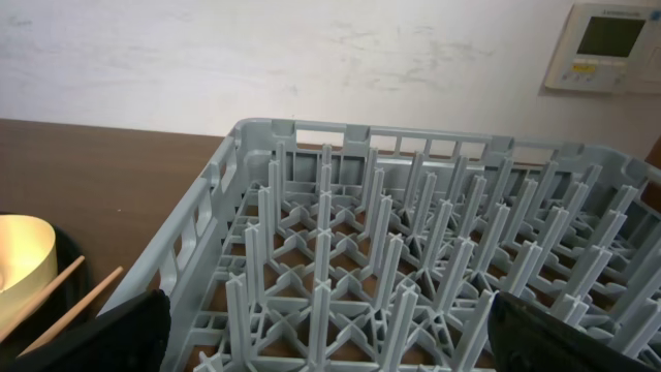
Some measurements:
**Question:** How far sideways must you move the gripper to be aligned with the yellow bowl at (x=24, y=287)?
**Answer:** 9.0 inches left, approximately.

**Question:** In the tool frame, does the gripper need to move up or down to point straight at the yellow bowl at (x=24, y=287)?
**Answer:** Move down.

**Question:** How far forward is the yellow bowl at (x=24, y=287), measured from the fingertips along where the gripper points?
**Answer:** Still 4.7 inches.

